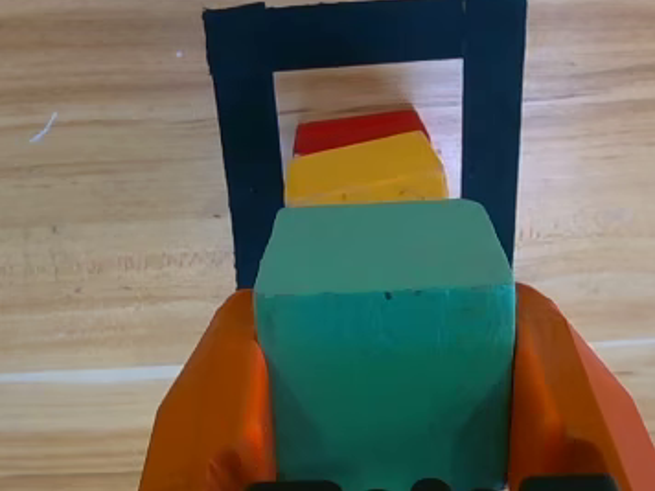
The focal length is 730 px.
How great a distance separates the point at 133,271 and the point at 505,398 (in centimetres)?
17.9

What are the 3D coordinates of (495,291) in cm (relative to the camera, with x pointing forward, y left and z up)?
(11.4, -2.7, -0.7)

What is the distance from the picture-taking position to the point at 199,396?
0.109m

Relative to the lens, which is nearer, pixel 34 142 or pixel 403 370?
pixel 403 370

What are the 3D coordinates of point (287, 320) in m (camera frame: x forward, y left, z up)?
(0.117, 0.006, -0.012)

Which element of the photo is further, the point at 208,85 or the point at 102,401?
the point at 102,401

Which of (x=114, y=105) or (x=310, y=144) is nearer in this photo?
(x=310, y=144)

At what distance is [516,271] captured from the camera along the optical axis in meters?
0.267

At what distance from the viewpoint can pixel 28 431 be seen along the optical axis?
296mm

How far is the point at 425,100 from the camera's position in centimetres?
24.3

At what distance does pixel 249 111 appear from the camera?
245 mm

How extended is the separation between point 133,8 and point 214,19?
26 mm

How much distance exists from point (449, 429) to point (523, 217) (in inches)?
5.94

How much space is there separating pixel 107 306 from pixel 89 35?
98mm

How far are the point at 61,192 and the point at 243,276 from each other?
0.231 feet

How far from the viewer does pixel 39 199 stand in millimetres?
257

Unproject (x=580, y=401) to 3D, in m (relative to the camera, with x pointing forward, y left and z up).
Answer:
(0.103, -0.037, -0.023)

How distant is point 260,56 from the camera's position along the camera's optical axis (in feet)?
0.780

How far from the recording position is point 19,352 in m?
0.281

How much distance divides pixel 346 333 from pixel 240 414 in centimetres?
2.3

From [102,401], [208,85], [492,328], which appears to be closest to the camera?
[492,328]

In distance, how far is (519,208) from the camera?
0.258 metres

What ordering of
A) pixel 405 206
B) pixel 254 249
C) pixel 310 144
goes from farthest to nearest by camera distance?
pixel 254 249, pixel 310 144, pixel 405 206
